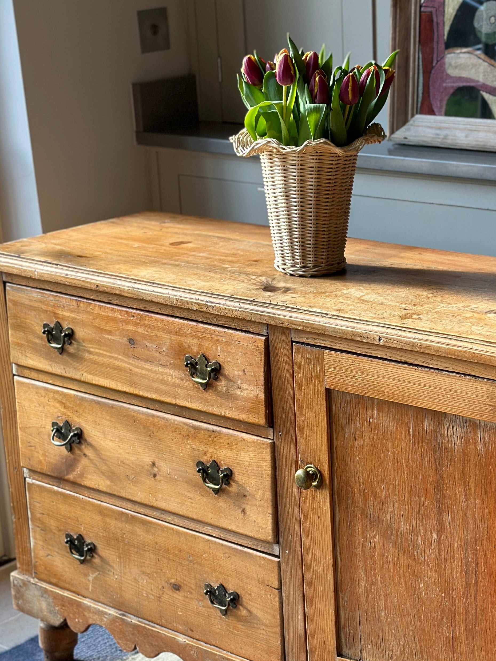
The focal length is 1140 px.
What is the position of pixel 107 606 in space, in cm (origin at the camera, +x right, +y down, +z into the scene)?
(-27, 52, 214)

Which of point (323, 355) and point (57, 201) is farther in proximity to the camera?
point (57, 201)

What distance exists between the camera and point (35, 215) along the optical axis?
259 centimetres

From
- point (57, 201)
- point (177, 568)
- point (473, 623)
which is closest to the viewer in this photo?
point (473, 623)

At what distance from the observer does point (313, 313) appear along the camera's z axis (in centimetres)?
167

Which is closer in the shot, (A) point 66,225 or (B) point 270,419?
(B) point 270,419

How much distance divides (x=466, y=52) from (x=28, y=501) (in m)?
1.24

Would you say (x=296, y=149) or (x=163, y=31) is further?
(x=163, y=31)

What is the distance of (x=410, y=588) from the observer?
169cm

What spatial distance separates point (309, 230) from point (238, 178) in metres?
0.86

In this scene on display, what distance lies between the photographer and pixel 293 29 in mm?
2611

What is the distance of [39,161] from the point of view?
2571 mm

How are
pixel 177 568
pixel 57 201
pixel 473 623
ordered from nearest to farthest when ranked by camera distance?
pixel 473 623
pixel 177 568
pixel 57 201

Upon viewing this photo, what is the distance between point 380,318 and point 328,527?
1.17 ft

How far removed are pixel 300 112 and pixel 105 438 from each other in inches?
26.7

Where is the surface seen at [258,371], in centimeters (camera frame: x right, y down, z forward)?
(2, 6, 176)

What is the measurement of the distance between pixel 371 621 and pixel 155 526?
1.48 ft

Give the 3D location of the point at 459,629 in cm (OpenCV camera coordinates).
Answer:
(31, 44, 164)

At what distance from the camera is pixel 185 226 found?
230 centimetres

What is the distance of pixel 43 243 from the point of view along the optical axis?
2.20 m

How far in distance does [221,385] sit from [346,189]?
37 cm

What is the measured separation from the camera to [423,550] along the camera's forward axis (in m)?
1.65

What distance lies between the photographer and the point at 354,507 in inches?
67.8
